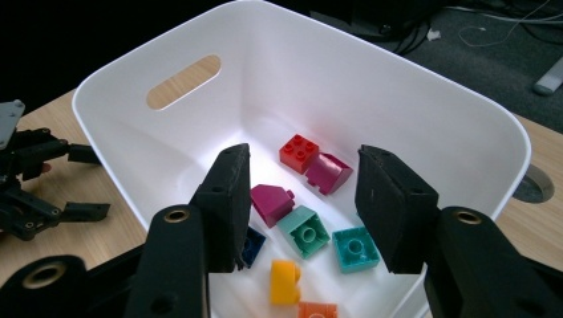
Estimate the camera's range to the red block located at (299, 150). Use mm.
approx. 307 millimeters
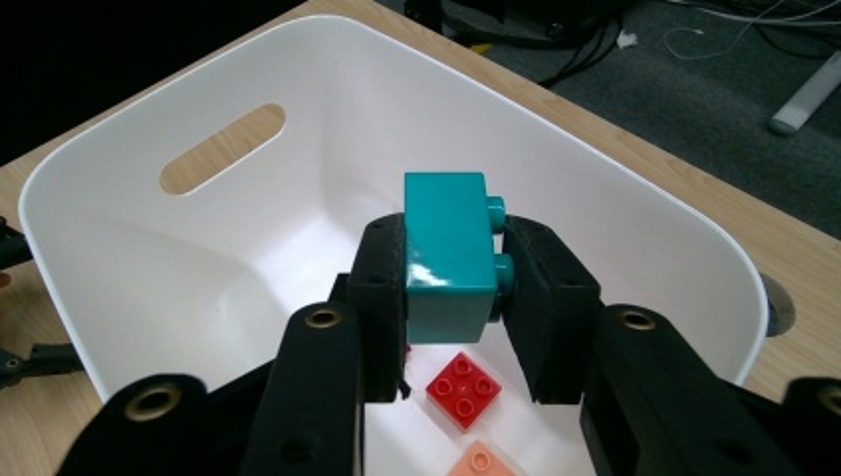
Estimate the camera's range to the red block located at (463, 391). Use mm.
approx. 244 millimeters
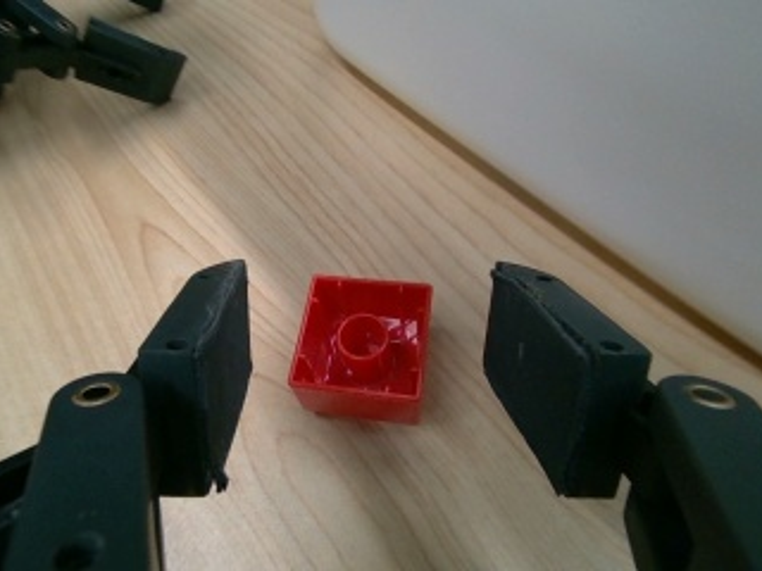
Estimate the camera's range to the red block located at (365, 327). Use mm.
approx. 133 millimeters
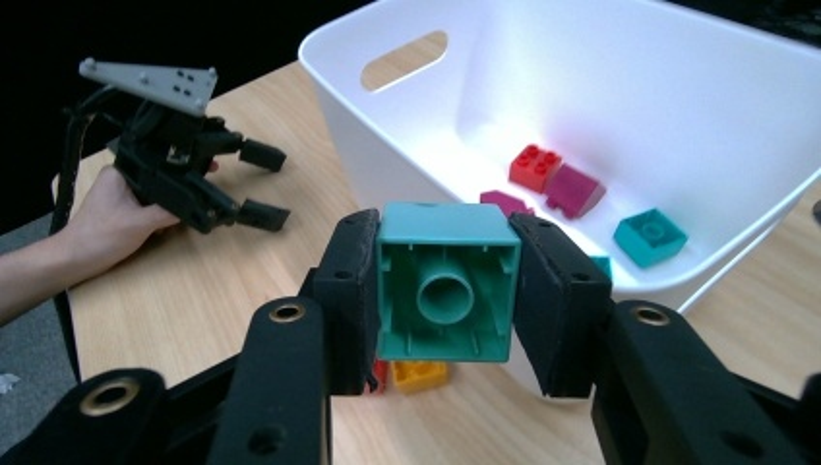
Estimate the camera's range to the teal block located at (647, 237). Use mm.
approx. 284 millimeters
